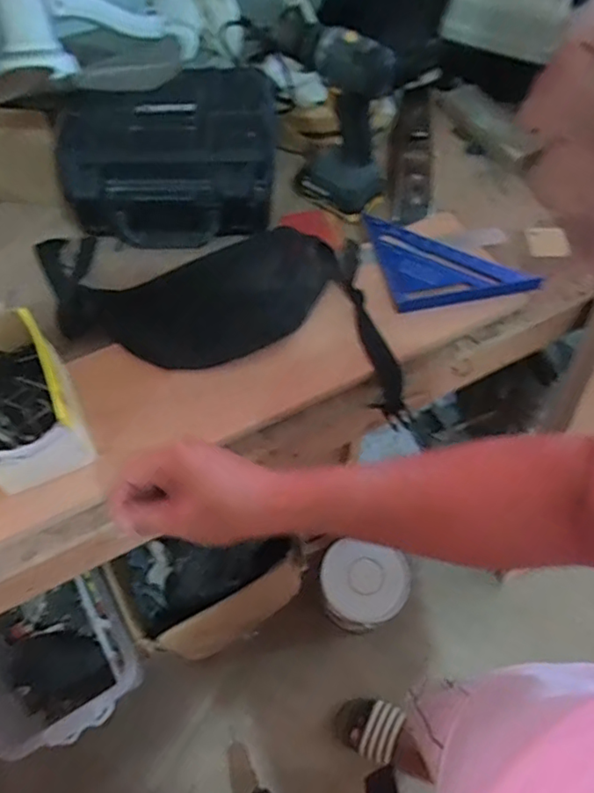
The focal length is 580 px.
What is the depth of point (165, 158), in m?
0.70
